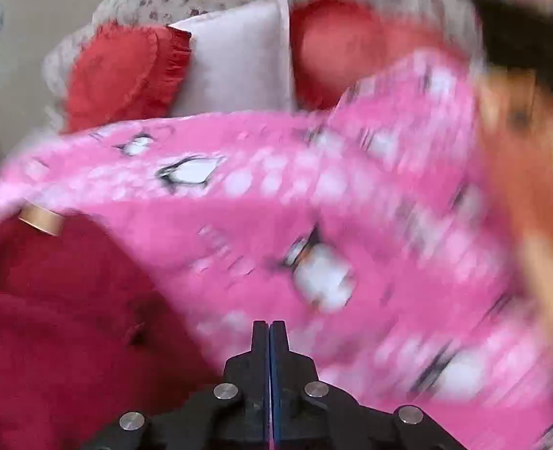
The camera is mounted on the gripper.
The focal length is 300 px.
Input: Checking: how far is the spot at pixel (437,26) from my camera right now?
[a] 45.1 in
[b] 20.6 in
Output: [b] 20.6 in
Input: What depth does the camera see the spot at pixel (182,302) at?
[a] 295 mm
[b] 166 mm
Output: [b] 166 mm
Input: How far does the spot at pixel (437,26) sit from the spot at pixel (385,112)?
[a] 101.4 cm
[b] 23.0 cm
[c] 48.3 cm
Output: [c] 48.3 cm
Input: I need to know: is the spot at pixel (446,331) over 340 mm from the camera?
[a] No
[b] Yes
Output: [a] No
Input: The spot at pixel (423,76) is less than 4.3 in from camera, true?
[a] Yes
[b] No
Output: [b] No
